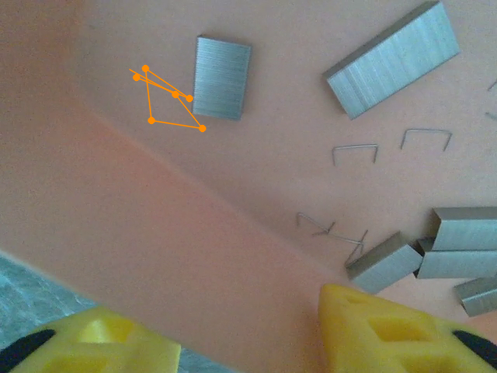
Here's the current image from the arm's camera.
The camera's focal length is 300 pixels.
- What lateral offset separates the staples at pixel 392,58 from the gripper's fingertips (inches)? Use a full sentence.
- Measured left/right from the fingertips, the staples at pixel 392,58 sits 1.3 in right.
